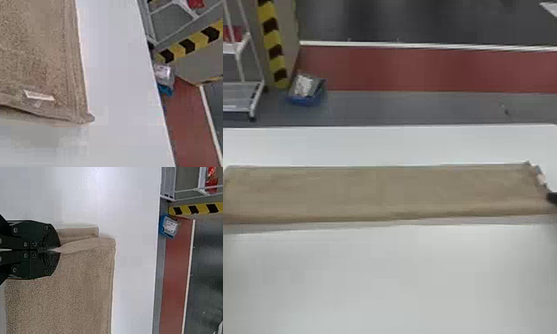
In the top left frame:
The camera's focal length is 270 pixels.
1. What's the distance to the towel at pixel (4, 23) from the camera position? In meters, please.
About 0.251m from the camera.
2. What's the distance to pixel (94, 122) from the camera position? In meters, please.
About 0.302m from the camera.
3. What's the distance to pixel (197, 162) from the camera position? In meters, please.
About 2.287m from the camera.
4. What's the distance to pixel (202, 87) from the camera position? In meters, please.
About 3.090m from the camera.
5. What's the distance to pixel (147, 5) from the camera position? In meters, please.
About 2.559m from the camera.
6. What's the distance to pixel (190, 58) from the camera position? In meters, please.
About 2.326m from the camera.
